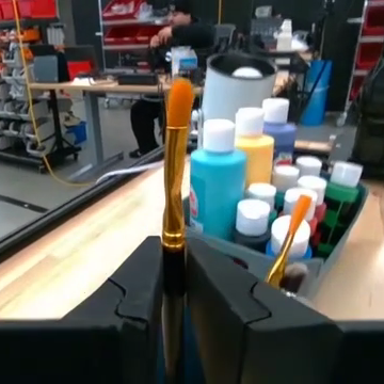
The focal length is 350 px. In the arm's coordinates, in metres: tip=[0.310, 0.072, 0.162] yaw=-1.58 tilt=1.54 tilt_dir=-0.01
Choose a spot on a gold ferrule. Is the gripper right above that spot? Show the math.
Gold ferrule: at (173, 219)
Going straight down, the gripper lands at: (174, 255)
Gap right in the picture ~ -0.002 m
Gap up in the picture ~ -0.006 m (as if seen from straight overhead; perspective puts the point's pixel above the landing spot)
Picture right, in the arm's axes = (cos(yaw), sin(yaw)) = (cos(-1.58), sin(-1.58)) = (-0.009, -1.000)
Picture up, in the arm's axes = (-sin(yaw), cos(yaw)) = (1.000, -0.009)
Move = gap right * picture right + gap up * picture up = -0.002 * (-0.009, -1.000) + (-0.006) * (1.000, -0.009) = (-0.006, 0.002) m
Target = tip + move = (0.310, 0.072) + (-0.006, 0.002) = (0.304, 0.074) m
Length of the move = sqrt((-0.006)**2 + 0.002**2) = 0.006 m
Lined up (within 0.02 m)? 0.006 < 0.02, so yes
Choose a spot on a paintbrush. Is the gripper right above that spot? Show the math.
Paintbrush: at (174, 160)
Going straight down, the gripper lands at: (174, 255)
Gap right in the picture ~ -0.001 m
Gap up in the picture ~ -0.001 m
Picture right, in the arm's axes = (cos(yaw), sin(yaw)) = (cos(-1.58), sin(-1.58)) = (-0.009, -1.000)
Picture up, in the arm's axes = (-sin(yaw), cos(yaw)) = (1.000, -0.009)
Move = gap right * picture right + gap up * picture up = -0.001 * (-0.009, -1.000) + (-0.001) * (1.000, -0.009) = (-0.001, 0.001) m
Target = tip + move = (0.310, 0.072) + (-0.001, 0.001) = (0.309, 0.073) m
Length of the move = sqrt((-0.001)**2 + 0.001**2) = 0.001 m
Lined up (within 0.02 m)? 0.001 < 0.02, so yes
